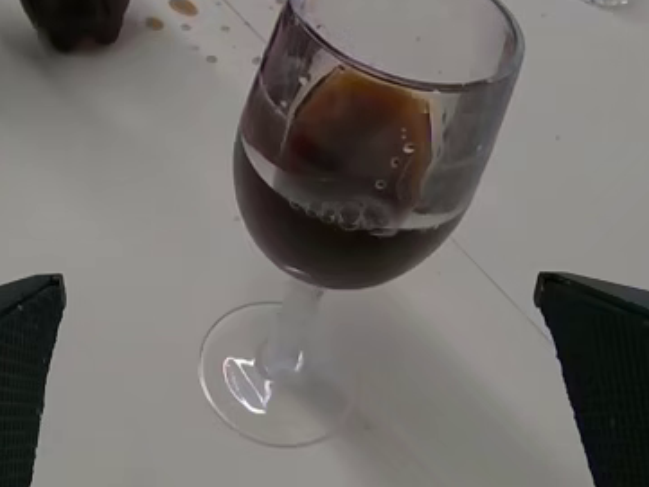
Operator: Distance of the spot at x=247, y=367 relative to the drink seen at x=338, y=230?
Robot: 5.6 in
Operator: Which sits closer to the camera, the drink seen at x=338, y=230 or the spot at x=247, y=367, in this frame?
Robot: the drink seen at x=338, y=230
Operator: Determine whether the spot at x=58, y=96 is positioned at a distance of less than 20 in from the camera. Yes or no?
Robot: yes
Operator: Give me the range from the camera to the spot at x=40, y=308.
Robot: 3.5 in
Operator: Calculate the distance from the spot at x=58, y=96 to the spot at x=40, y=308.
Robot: 12.8 in
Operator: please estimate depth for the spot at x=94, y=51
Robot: 16.1 in
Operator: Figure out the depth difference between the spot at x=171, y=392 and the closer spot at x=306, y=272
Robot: 3.5 in
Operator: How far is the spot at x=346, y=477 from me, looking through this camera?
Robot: 11.3 in
